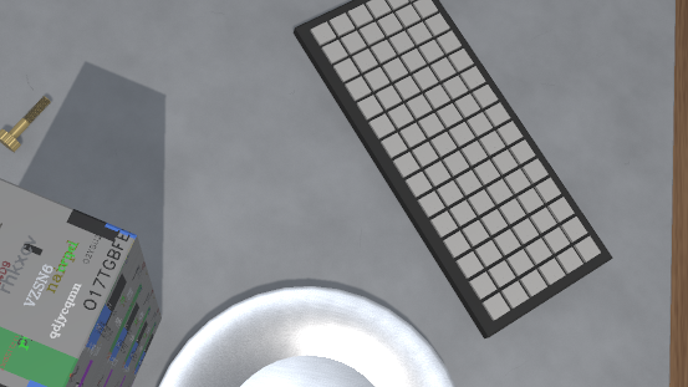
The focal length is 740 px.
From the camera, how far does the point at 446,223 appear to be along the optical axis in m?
0.60

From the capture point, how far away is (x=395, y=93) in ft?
2.05

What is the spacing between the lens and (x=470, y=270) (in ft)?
1.96

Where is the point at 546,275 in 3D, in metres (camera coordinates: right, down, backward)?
(0.162, 0.066, -0.608)

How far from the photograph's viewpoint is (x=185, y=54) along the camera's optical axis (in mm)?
615

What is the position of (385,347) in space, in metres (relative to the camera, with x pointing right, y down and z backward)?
(0.031, 0.118, -0.570)

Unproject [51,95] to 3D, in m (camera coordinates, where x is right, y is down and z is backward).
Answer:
(-0.237, -0.080, -0.582)

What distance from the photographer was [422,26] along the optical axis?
0.65 m

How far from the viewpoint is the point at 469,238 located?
1.979 ft

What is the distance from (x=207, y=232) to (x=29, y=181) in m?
0.14

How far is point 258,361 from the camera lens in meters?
0.55

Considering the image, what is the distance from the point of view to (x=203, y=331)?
542mm

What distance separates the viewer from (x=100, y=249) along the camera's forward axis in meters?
0.27
